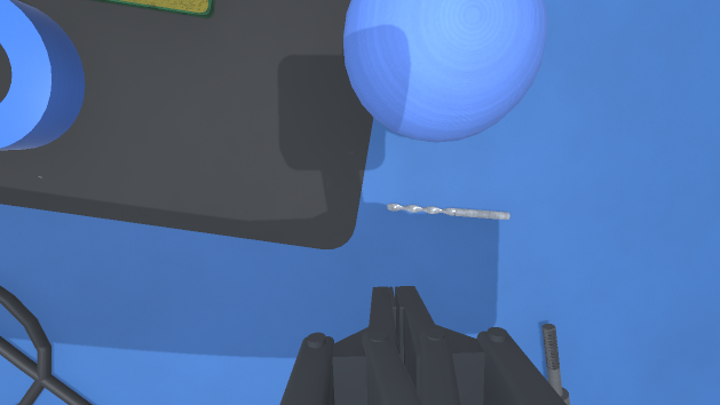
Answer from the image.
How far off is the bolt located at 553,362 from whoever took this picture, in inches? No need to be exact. 7in
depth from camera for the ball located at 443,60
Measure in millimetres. 105mm
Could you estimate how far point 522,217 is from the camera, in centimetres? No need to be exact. 18cm
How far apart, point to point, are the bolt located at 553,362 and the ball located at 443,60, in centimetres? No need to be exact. 16cm
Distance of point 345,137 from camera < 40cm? Yes
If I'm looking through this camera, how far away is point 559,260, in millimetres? 186mm
